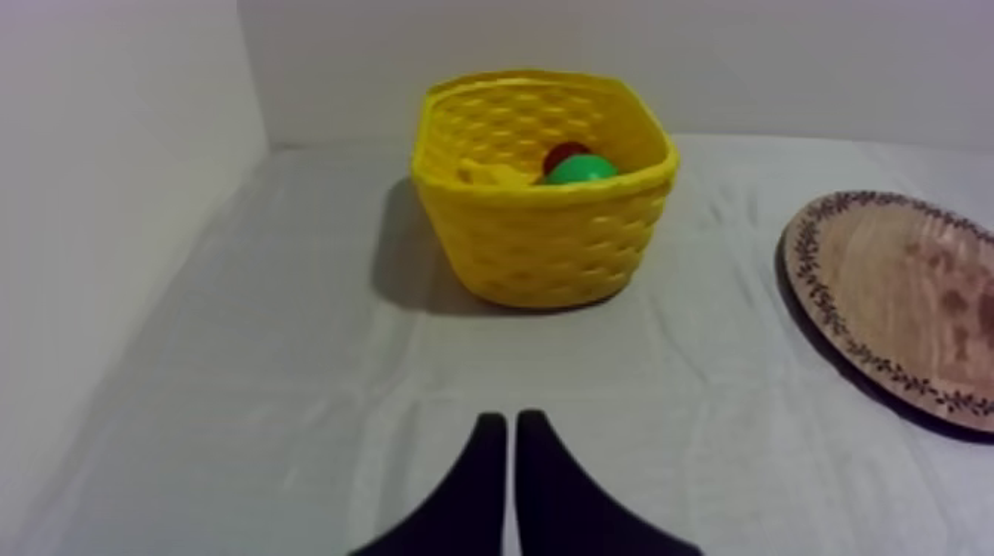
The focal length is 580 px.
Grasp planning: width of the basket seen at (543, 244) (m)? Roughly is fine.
Approximately 0.17 metres.
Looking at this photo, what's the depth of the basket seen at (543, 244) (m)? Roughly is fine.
Approximately 0.36 metres.
